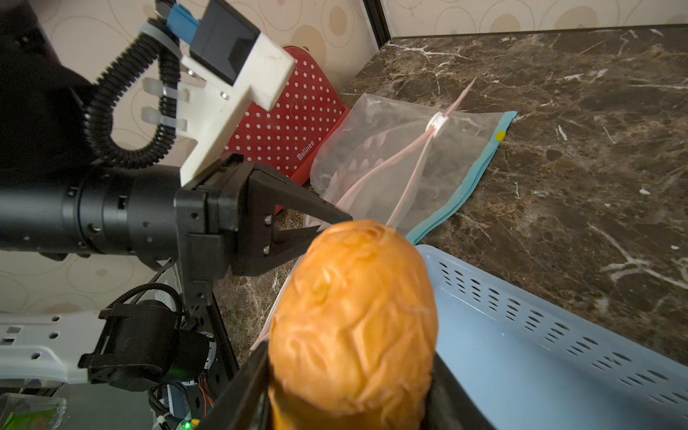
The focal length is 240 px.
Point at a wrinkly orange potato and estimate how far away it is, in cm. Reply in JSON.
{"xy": [353, 316], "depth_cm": 6.6}
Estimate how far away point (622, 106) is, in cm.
29.0
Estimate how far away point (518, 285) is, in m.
0.25
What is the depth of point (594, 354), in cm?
17.0
